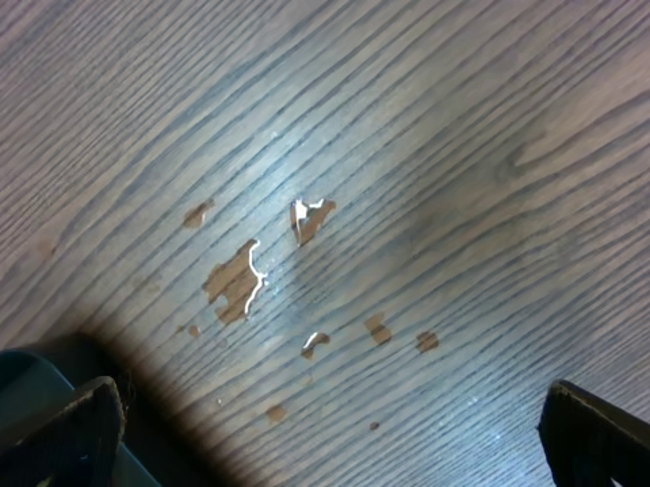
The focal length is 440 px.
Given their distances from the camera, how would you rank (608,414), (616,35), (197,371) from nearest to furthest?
(608,414)
(616,35)
(197,371)

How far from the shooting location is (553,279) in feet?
0.72

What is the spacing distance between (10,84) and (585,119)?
29.4 centimetres

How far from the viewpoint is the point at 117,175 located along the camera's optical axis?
9.16 inches

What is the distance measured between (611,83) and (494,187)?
0.236 ft

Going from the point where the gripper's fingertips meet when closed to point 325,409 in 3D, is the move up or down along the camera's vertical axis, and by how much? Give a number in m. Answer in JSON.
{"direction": "down", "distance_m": 0.056}

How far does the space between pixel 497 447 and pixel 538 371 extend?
47 mm

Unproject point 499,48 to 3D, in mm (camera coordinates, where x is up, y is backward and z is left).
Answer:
(93, -207, -83)

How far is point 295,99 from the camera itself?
219 mm

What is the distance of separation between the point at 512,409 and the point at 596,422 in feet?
0.57

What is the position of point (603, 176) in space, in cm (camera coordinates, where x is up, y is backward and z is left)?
(3.3, -21.1, -13.6)

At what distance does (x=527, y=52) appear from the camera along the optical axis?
0.21m

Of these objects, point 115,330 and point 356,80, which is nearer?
point 356,80

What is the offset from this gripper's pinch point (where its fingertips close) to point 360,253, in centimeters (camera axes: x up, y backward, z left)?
(2.9, -13.2, -1.8)

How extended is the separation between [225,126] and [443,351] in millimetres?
162

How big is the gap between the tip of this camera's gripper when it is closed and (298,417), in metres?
0.16

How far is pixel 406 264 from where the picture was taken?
0.23 meters

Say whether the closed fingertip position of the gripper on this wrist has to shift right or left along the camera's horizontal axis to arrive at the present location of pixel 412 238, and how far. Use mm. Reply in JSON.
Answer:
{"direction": "right", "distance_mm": 44}

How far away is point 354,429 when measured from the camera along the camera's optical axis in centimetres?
24.0

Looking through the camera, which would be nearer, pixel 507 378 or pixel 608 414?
pixel 608 414

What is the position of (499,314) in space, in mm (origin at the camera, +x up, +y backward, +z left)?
(-37, -225, -90)

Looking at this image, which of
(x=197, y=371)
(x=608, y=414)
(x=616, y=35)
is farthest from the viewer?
(x=197, y=371)

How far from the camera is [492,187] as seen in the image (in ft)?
0.71

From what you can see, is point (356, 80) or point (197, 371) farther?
point (197, 371)

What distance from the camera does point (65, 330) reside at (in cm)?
24.8

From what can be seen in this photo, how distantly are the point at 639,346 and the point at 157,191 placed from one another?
0.26 m

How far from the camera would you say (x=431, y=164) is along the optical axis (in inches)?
8.57
